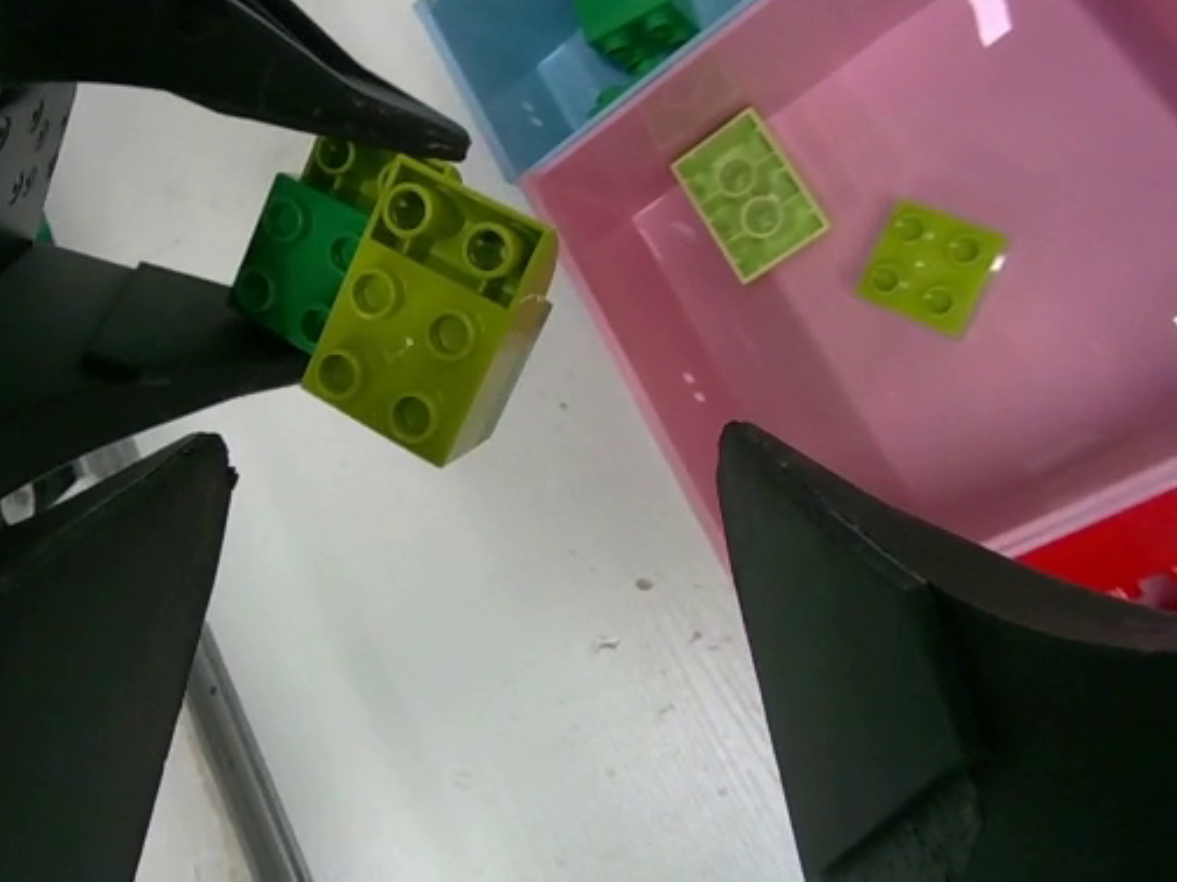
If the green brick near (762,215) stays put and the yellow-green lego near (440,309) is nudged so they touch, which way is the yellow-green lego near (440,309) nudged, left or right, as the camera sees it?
Right
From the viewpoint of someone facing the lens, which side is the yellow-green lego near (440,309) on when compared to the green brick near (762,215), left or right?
Right
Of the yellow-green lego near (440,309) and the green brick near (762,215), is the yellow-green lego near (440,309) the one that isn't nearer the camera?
No
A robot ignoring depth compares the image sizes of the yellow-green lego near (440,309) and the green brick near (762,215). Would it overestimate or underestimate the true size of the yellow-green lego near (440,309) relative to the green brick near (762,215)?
Overestimate
